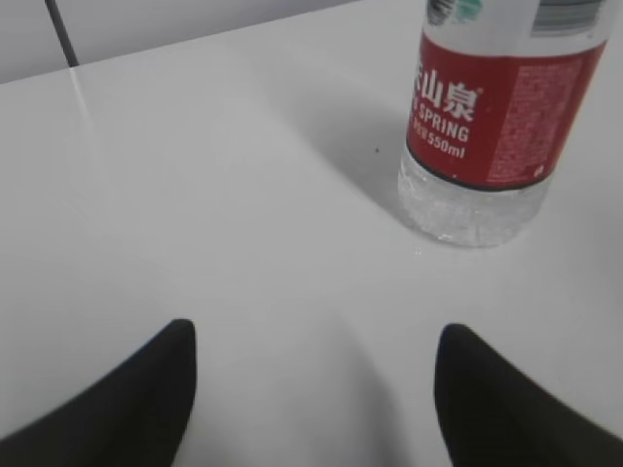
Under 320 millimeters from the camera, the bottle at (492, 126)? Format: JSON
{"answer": true}
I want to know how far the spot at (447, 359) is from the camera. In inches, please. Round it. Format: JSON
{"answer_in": 4}
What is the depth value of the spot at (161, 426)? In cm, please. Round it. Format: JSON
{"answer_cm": 7}
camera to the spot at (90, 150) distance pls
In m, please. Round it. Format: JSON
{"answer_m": 0.25}
